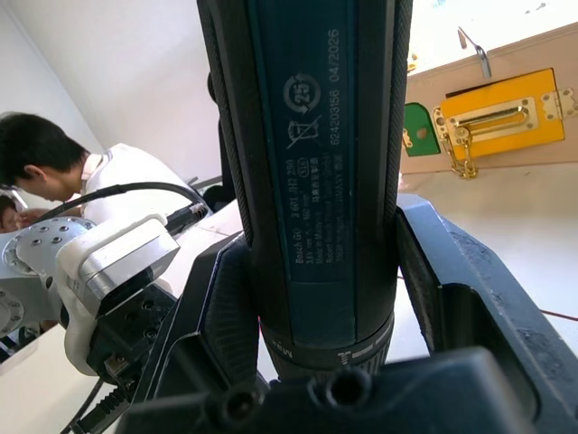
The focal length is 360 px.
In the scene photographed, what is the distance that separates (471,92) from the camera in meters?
0.346

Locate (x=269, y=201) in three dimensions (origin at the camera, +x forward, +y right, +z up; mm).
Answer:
(65, -4, 2)

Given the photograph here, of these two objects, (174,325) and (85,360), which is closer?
(174,325)

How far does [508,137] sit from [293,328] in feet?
1.212

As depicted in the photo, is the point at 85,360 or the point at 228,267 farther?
the point at 85,360

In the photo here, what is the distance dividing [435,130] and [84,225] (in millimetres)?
365

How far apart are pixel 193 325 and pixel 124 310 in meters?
0.124

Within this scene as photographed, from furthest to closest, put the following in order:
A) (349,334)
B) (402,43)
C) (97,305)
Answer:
1. (97,305)
2. (349,334)
3. (402,43)

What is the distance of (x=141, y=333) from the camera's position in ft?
0.538

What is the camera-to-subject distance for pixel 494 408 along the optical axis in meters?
0.040

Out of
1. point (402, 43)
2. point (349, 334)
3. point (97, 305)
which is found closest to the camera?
point (402, 43)

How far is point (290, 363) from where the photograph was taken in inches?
3.49

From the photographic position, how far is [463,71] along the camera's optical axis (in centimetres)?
34.2

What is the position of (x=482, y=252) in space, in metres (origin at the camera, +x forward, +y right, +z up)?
(0.062, 0.035, -0.007)

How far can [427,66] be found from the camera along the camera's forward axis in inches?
14.30

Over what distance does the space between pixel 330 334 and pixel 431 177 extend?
1.319 feet

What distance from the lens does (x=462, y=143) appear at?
0.375 metres

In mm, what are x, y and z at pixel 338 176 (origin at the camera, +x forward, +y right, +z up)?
(63, 9, 7)

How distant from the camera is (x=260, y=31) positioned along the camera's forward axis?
0.177 feet

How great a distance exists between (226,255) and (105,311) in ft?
0.377

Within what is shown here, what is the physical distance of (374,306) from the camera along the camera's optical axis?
8.1 cm

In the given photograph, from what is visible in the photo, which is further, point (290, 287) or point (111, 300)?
point (111, 300)

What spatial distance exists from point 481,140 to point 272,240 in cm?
37.6
